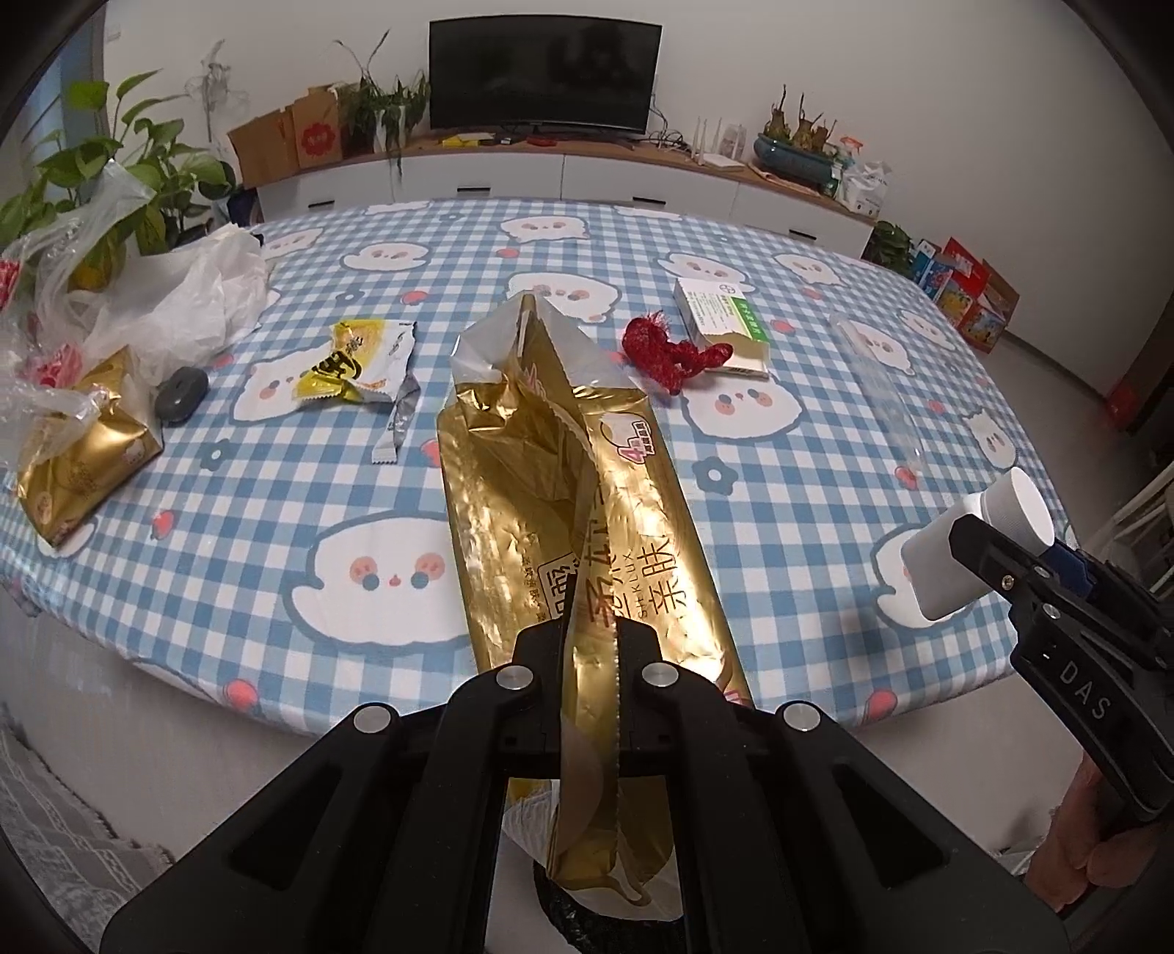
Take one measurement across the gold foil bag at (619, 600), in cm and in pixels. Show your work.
Real size ≈ 8.0 cm
Endpoints: (469, 629), (713, 583)
Size in the image = √((713 - 469)² + (629 - 583)²) = 248 px
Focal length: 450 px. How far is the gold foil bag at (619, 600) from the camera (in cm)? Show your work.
Depth = focal length × real size / size in the image = 450 × 8.0 / 248 = 14.5 cm
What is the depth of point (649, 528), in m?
0.15
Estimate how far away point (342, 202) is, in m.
1.18
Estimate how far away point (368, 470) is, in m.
0.25
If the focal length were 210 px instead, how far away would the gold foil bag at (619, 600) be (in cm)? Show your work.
Depth = focal length × real size / size in the image = 210 × 8.0 / 248 = 6.8 cm
